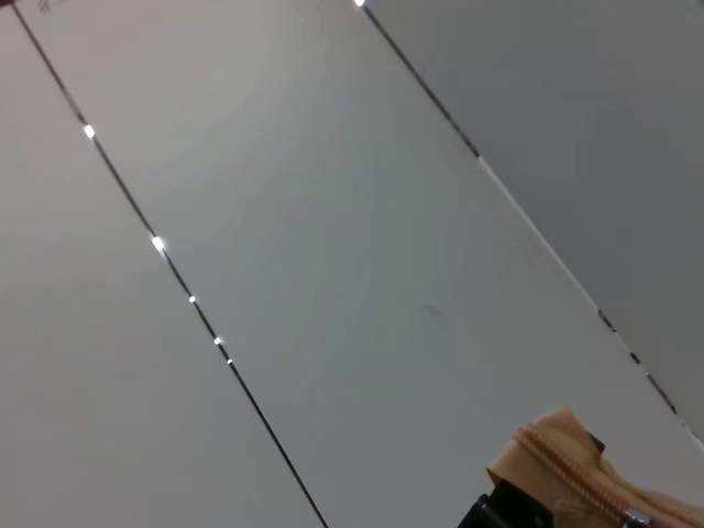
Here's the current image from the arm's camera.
- I want to know how far the surface at (648, 28) is from the camera. [inches] Round it. Answer in JSON.
- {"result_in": 24}
- I want to know how far the surface at (12, 74) is from the camera. [inches] Round it. Answer in JSON.
- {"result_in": 35}
- I want to know how far the surface at (183, 215) is from the camera. [inches] Round it. Answer in JSON.
- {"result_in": 34}
- I want to know how far the surface at (92, 190) is from the camera. [inches] Round it. Answer in JSON.
- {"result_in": 34}
- I want to know how far the surface at (372, 507) is from the camera. [inches] Round it. Answer in JSON.
- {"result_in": 30}
- I want to know how far the surface at (255, 481) is from the camera. [inches] Round it. Answer in JSON.
- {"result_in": 30}
- How far away does the surface at (251, 325) sit from the point where this was shot in inches? Round it. Answer in JSON.
- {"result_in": 32}
- What is the Euclidean distance between the surface at (92, 190) and the surface at (251, 325) in inches? Round it. Answer in JSON.
- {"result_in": 11}
